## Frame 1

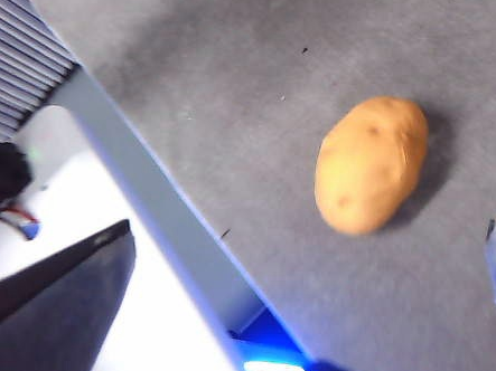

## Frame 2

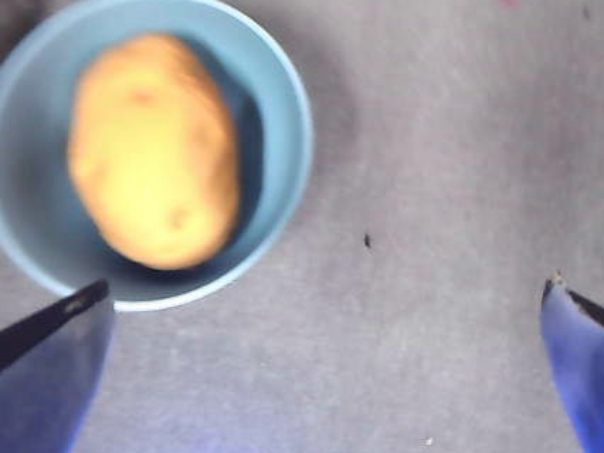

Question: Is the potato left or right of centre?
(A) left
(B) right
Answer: A

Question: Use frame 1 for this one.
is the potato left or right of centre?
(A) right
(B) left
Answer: A

